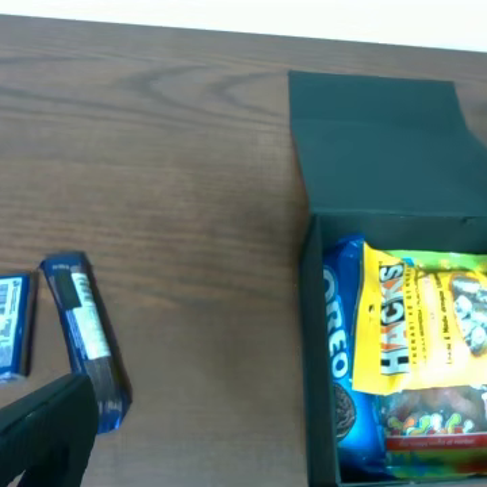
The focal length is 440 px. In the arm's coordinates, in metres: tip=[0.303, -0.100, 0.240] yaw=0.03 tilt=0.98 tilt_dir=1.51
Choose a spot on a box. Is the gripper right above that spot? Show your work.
Box: at (410, 187)
Going straight down, the gripper lands at: (246, 465)
Offset right in the image ≈ 0.119 m
Offset up in the image ≈ 0.206 m
Image right, in the arm's axes = (cos(yaw), sin(yaw)) = (cos(0.03), sin(0.03)) = (1.000, 0.030)
Image up, in the arm's axes = (-sin(yaw), cos(yaw)) = (-0.030, 1.000)
Move = offset right · image right + offset up · image up = 0.119 · (1.000, 0.030) + 0.206 · (-0.030, 1.000) = (0.113, 0.210) m
New position = tip + move = (0.303, -0.100) + (0.113, 0.210) = (0.416, 0.110) m
Distance to move = √(0.113² + 0.210²) = 0.238 m
Lined up (within 0.02 m)? 0.238 ≥ 0.02, so no
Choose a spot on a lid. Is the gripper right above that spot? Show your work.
Lid: at (392, 156)
Going straight down, the gripper lands at: (246, 465)
Offset right in the image ≈ 0.119 m
Offset up in the image ≈ 0.262 m
Image right, in the arm's axes = (cos(yaw), sin(yaw)) = (cos(0.03), sin(0.03)) = (1.000, 0.030)
Image up, in the arm's axes = (-sin(yaw), cos(yaw)) = (-0.030, 1.000)
Move = offset right · image right + offset up · image up = 0.119 · (1.000, 0.030) + 0.262 · (-0.030, 1.000) = (0.111, 0.266) m
New position = tip + move = (0.303, -0.100) + (0.111, 0.266) = (0.414, 0.166) m
Distance to move = √(0.111² + 0.266²) = 0.288 m
Lined up (within 0.02 m)? 0.288 ≥ 0.02, so no
